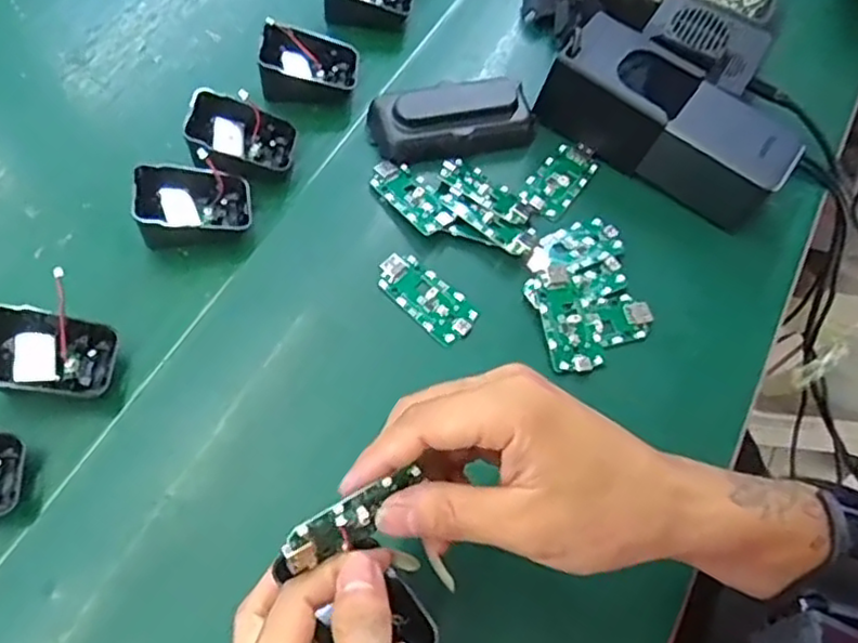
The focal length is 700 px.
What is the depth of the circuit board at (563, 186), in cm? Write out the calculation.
Edges: (586, 148), (533, 213)
Physical span ≈ 5.5 cm
Apparent span = sqrt((586 - 533)^2 + (213 - 148)^2) = 84 px
Depth = focal length * physical span / apparent span = 700 * 5.5 / 84 = 45.8 cm
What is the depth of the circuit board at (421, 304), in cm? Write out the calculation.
Edges: (385, 258), (468, 334)
Physical span ≈ 6.7 cm
Apparent span = sqrt((468 - 385)^2 + (334 - 258)^2) = 113 px
Depth = focal length * physical span / apparent span = 700 * 6.7 / 113 = 41.5 cm
